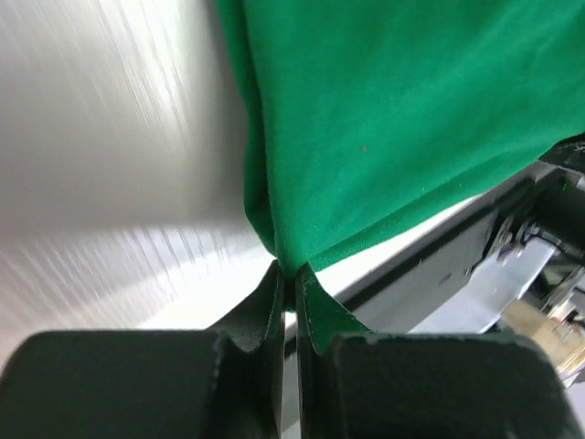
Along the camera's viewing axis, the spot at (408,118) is 16.2cm out.
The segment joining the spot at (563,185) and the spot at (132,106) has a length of 46.3cm.
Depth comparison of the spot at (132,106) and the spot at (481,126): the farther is the spot at (481,126).
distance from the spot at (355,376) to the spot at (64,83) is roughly 9.8cm
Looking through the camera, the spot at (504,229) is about 37.7cm away.
